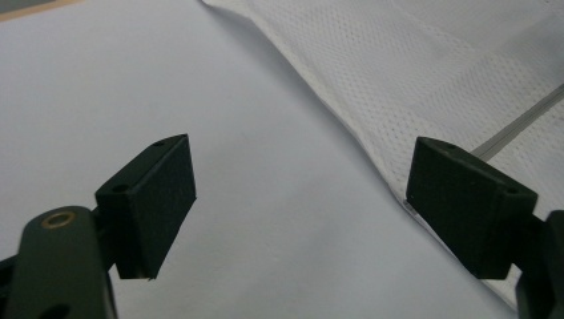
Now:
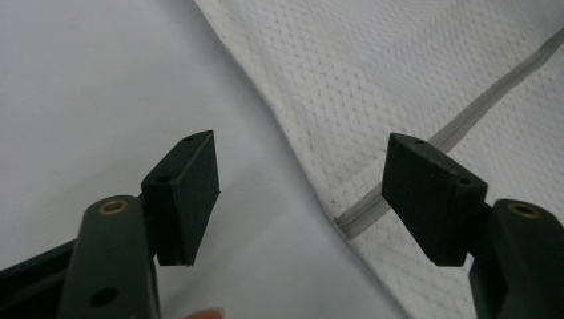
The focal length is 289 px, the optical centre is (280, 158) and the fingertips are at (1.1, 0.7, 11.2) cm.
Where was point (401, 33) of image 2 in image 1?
[439, 85]
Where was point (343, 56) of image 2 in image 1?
[399, 102]
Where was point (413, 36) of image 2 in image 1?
[449, 86]
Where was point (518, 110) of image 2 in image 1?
[547, 132]
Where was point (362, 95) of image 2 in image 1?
[415, 125]
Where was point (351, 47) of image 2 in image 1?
[404, 96]
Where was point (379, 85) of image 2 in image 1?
[427, 118]
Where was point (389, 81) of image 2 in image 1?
[434, 116]
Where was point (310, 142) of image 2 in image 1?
[382, 155]
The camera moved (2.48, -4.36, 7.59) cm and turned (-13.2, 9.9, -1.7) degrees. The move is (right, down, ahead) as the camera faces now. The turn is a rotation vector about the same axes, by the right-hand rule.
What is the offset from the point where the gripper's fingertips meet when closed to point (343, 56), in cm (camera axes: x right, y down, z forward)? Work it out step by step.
Match in image 1: (399, 102)
Lens distortion: small
With the camera's turn undone = (399, 102) rotated by (13.2, -9.9, 1.7) degrees = (353, 37)
Shift in y = 37 − 56 = -19 px
Pixels from centre = 37 − 158 = -121 px
Depth = (focal length × move down − pixels from centre × move ahead) ÷ shift = (289 × (-4.36) − (-121) × 7.59) ÷ (-19) = (-1260.04 − (-918.39)) ÷ (-19) = -341.65 ÷ (-19) = 18.0 cm
Right of the camera = (x − centre x) × depth ÷ focal length = (343 − 280) × 18.0 ÷ 289 = 3.9 cm
Down from the camera = (y − centre y) × depth ÷ focal length = (56 − 158) × 18.0 ÷ 289 = -6.4 cm
Offset = (right, down, depth) − fingertips = (3.9, -6.4, 18.0) − (1.1, 0.7, 11.2) = (2.8, -7.1, 6.8) cm
Between the fingers? no
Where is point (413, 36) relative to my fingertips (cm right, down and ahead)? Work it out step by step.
Match in image 1: (449, 86)
Lens distortion: small, but the point shifts too little to triangulate reliably
Depth by eye ≈ 19.9 cm
Right of the camera = (x − centre x) × depth ÷ focal length = (413 − 280) × 19.9 ÷ 289 = 9.2 cm
Down from the camera = (y − centre y) × depth ÷ focal length = (36 − 158) × 19.9 ÷ 289 = -8.4 cm
Offset = (right, down, depth) − fingertips = (9.2, -8.4, 19.9) − (1.1, 0.7, 11.2) = (8.1, -9.1, 8.7) cm
Between the fingers? no
